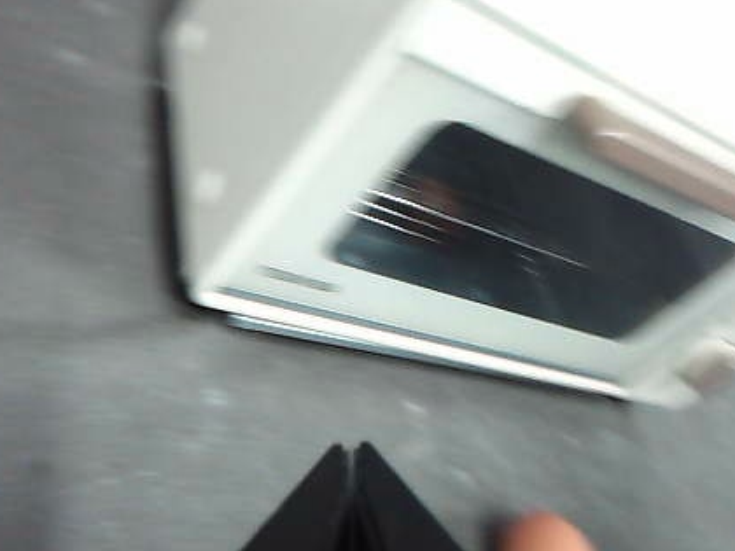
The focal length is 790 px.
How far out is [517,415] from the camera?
487mm

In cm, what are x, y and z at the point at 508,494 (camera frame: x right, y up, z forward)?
(7.7, -11.9, 43.6)

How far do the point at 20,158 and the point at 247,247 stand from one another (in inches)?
5.33

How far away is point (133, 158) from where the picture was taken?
16.99 inches

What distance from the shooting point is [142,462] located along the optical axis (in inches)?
12.44

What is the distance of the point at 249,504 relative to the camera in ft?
1.092

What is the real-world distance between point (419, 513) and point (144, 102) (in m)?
0.421

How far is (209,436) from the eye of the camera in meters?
0.343

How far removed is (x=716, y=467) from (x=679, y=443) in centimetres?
3.8

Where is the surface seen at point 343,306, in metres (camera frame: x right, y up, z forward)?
(-0.011, -0.015, 0.384)

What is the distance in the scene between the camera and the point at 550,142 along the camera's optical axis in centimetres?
32.3

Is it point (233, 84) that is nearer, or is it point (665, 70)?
point (665, 70)

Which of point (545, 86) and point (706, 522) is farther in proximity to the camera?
point (706, 522)

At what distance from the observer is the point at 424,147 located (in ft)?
1.018

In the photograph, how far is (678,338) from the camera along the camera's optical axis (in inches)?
18.90

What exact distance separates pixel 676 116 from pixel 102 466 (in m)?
0.266

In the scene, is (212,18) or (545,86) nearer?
(545,86)

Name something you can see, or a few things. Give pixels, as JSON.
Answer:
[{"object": "oven", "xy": [482, 205]}]
